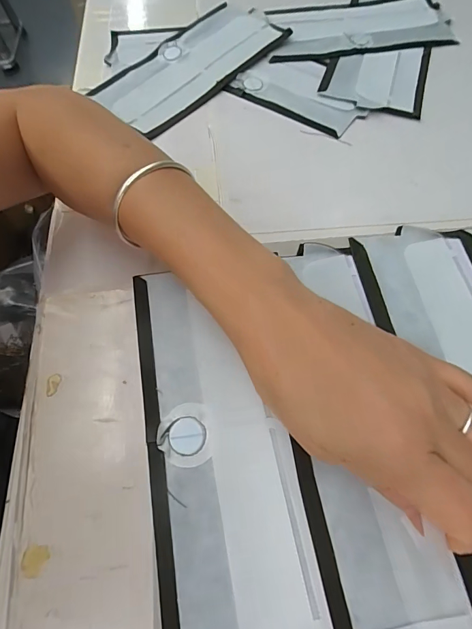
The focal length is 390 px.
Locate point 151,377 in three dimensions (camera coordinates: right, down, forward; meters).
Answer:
(-0.056, 0.040, 0.249)

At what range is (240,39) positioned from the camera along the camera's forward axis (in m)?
0.437

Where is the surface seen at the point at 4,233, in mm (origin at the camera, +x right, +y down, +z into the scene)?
(-427, -150, 675)

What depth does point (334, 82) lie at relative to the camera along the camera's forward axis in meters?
0.417

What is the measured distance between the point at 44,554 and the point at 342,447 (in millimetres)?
167

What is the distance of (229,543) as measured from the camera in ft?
0.701

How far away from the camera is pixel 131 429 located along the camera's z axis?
0.773ft

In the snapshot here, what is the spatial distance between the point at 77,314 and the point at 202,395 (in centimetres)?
10.5

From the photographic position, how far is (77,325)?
0.859 feet

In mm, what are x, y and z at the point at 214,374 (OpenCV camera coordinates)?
(-15, 39, 253)

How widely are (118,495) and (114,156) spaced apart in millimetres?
199

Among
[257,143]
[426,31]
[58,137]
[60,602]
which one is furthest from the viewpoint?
[426,31]

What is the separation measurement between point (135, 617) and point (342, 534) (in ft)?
0.376

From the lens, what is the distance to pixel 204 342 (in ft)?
0.862

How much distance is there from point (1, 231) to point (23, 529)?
2.041 ft

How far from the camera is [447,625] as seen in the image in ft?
0.665

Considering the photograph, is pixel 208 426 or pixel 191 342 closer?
pixel 208 426

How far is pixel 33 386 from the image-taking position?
24.5 cm

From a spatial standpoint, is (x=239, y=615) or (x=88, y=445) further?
(x=88, y=445)

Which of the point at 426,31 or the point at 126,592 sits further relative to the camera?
the point at 426,31

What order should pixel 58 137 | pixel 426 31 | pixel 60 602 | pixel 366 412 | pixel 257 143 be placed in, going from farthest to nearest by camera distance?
pixel 426 31 > pixel 257 143 > pixel 58 137 > pixel 60 602 > pixel 366 412

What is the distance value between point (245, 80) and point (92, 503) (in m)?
0.421

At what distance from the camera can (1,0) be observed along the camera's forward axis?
4.817 ft
